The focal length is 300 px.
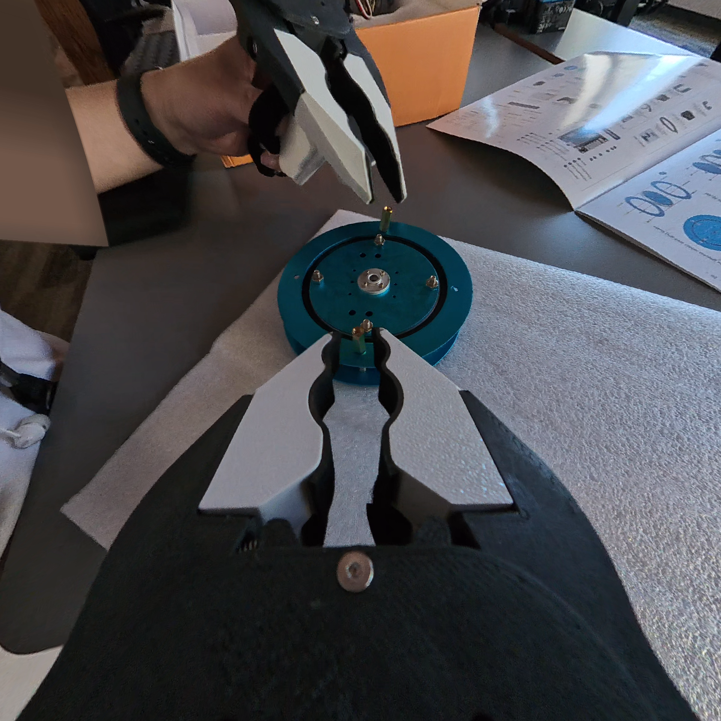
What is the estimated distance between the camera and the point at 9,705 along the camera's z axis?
0.12 metres

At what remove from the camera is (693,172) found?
0.867 feet

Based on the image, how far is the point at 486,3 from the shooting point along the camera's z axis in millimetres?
546

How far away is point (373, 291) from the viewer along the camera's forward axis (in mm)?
183

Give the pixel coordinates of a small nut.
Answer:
[367, 323]

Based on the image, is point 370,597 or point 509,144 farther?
point 509,144

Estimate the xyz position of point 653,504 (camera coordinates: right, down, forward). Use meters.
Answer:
(0.136, 0.067, 0.141)

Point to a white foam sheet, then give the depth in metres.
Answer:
(566, 390), 0.172 metres

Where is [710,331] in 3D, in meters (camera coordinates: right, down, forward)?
(0.214, -0.018, 0.185)

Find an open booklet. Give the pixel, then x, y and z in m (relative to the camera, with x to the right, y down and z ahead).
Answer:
[624,136], at (0.247, -0.209, 0.283)

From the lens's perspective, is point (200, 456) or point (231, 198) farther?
point (231, 198)

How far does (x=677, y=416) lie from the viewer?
0.527ft

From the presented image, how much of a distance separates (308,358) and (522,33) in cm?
71.1

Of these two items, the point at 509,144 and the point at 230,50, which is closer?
the point at 230,50

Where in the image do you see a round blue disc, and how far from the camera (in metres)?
[374, 288], 0.184 metres

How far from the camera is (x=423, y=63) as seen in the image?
31.3 centimetres

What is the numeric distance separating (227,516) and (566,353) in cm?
19.9

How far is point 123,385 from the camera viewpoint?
0.639 feet

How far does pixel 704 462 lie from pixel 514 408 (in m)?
0.09

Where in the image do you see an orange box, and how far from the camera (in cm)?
(421, 66), 31.4 cm

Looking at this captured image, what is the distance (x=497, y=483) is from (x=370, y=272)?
0.491ft

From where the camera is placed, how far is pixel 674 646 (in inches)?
4.56
